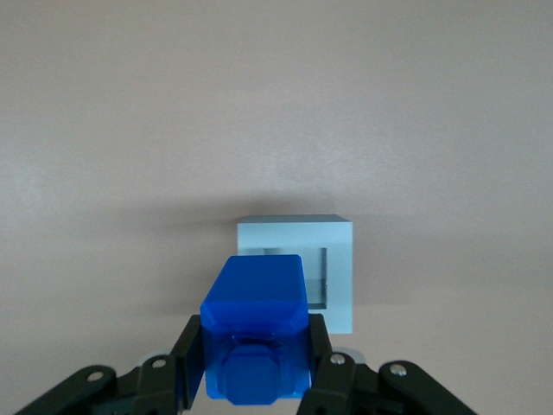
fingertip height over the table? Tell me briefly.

The tips are 18.7 centimeters up.

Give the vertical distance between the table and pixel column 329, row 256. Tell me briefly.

It's 7.9 centimeters up.

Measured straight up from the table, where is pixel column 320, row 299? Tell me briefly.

It's 7.4 centimeters up.

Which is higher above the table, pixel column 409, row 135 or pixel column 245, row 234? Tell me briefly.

It's pixel column 245, row 234.

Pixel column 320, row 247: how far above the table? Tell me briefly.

Its height is 7.9 centimeters.

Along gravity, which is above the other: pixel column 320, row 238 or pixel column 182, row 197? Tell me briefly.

It's pixel column 320, row 238.

